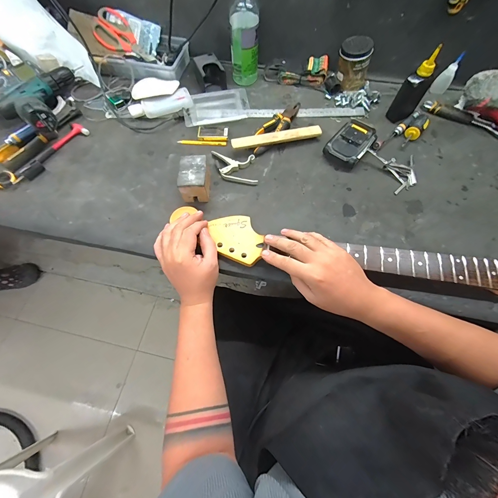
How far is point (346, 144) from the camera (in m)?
0.499
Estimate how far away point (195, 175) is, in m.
0.454
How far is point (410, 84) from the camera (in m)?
0.500
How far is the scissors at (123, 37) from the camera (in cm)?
63.1
